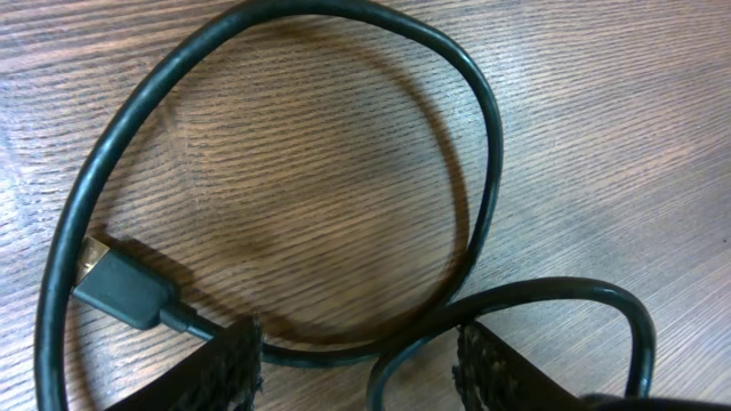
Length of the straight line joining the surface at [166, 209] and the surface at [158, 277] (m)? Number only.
0.019
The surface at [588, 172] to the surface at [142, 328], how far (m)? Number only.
0.199
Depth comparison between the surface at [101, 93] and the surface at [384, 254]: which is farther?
surface at [384, 254]
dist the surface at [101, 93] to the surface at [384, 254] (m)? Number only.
0.099
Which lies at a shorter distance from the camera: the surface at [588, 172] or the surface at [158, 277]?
surface at [158, 277]
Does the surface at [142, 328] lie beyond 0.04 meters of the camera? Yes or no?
yes
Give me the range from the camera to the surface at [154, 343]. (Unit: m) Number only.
0.110
